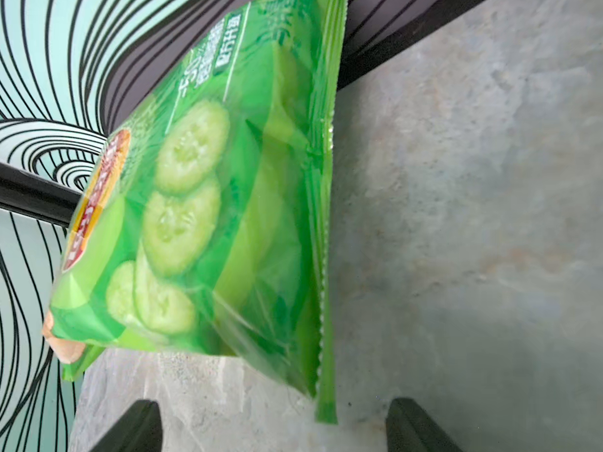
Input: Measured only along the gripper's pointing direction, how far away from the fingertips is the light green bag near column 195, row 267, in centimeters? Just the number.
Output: 1.3
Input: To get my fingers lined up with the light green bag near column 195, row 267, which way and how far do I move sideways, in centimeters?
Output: 2.1 to the left
